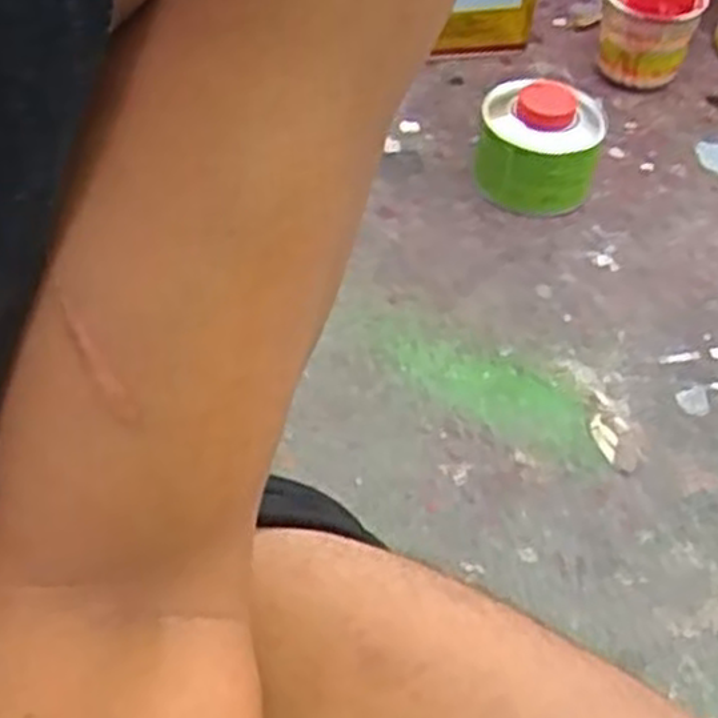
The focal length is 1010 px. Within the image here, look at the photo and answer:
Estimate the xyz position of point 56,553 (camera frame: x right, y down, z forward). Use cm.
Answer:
(-7.6, 4.9, 25.4)

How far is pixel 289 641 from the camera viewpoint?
301mm

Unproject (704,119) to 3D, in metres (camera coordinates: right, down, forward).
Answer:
(0.318, -0.219, 0.934)

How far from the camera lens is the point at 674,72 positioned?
0.98 m

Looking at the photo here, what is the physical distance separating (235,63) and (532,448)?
481 millimetres

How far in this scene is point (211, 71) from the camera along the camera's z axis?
0.671ft

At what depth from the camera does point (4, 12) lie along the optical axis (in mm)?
191

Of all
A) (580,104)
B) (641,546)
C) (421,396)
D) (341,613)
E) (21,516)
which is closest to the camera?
(21,516)

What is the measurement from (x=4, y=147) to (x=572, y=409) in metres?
0.52

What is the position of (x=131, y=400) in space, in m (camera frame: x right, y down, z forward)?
(-0.051, 0.010, 0.230)

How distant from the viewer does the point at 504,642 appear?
11.24 inches

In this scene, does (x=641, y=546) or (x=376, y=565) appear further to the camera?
(x=641, y=546)

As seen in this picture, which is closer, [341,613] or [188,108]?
[188,108]

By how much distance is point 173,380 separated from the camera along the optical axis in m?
0.23

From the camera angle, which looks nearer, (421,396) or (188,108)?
(188,108)

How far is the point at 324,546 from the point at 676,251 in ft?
1.80

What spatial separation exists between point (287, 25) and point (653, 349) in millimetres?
572

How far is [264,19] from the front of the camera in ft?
0.66

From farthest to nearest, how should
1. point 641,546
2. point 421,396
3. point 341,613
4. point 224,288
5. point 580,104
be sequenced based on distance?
point 580,104
point 421,396
point 641,546
point 341,613
point 224,288

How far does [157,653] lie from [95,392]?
7.6 cm

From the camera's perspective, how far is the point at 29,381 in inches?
9.39

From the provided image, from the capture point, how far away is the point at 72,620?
0.870 ft

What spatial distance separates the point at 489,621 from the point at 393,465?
34.6 centimetres
